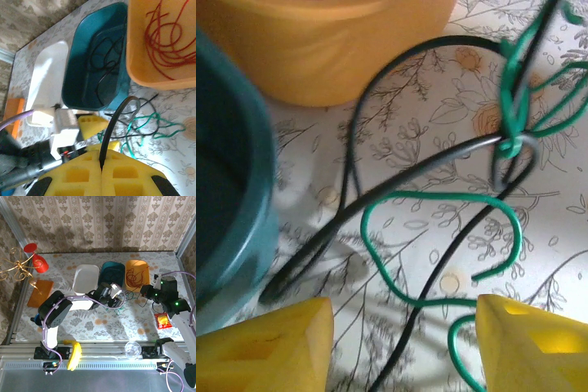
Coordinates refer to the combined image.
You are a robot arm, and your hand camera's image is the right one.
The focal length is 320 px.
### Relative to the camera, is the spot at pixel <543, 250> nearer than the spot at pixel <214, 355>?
Nope

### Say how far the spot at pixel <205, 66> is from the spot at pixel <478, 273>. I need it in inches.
5.1

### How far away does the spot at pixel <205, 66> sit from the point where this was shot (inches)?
3.8

